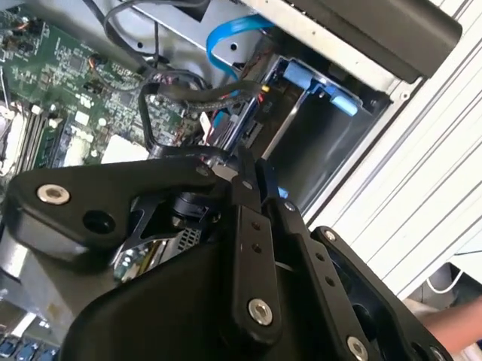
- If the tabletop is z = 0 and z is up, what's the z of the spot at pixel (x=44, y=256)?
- ~0.288 metres
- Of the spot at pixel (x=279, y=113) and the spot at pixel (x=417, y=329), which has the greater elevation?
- the spot at pixel (x=417, y=329)
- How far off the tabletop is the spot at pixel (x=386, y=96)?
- ~0.166 metres
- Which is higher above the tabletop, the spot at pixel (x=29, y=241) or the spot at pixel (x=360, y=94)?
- the spot at pixel (x=29, y=241)
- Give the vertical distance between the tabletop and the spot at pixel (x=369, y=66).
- ~0.168 metres
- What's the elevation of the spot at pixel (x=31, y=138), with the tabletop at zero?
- ~0.026 metres
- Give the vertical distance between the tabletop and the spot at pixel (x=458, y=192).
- ~0.000 metres
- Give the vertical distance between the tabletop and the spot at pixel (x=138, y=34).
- ~0.000 metres
